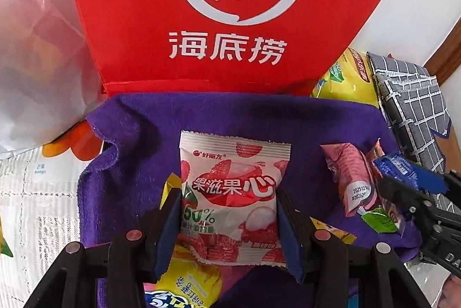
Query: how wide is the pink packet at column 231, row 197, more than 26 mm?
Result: Yep.
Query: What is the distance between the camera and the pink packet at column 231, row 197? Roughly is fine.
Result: 11 cm, roughly.
